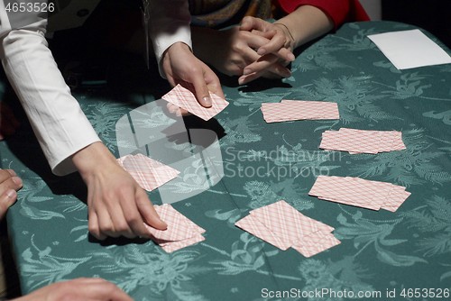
Need depth of the card held in hand located at <193, 104> from the camera. In metres, please.

1.25 m.

What's the z-distance of the spot at <377, 80> from the camera, in metres?

1.38 m.

Which is more close to camera, the spot at <322, 74> or the spot at <393, 237>?

The spot at <393, 237>.

distance the spot at <377, 80> and the spot at <299, 173>
In metres, please.

0.28 m.

